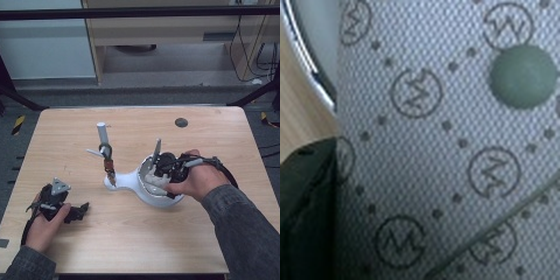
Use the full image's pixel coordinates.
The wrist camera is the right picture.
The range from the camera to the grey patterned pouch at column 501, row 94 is 8 centimeters.
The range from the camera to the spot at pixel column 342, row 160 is 8 centimeters.
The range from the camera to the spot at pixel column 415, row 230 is 8 centimeters.
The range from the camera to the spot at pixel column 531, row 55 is 8 centimeters.
